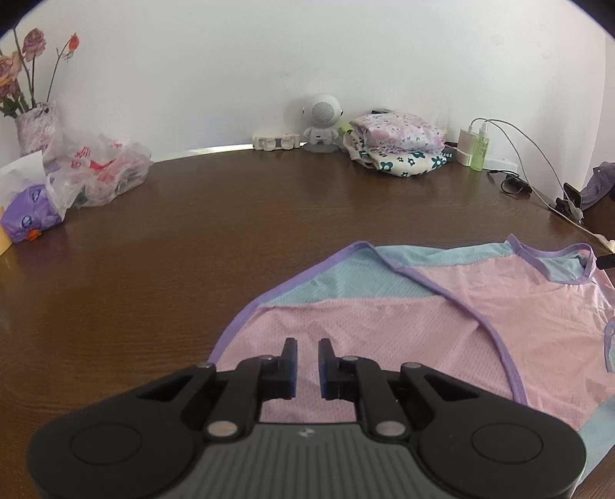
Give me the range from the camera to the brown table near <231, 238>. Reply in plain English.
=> The estimated depth of the brown table near <231, 238> from the camera is 0.313 m.
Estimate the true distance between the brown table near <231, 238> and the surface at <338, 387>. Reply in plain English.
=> Measured in 3D, the distance from the brown table near <231, 238> to the surface at <338, 387> is 0.249 m.
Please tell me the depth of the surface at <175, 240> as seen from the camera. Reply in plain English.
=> Relative to the camera, the surface at <175, 240> sits at a depth of 0.310 m.
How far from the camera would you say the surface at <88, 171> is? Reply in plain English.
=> The surface at <88, 171> appears at a camera distance of 0.414 m.
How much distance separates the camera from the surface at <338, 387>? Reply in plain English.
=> By my estimate, the surface at <338, 387> is 0.100 m from the camera.
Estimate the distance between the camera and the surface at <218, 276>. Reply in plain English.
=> The depth of the surface at <218, 276> is 0.262 m.
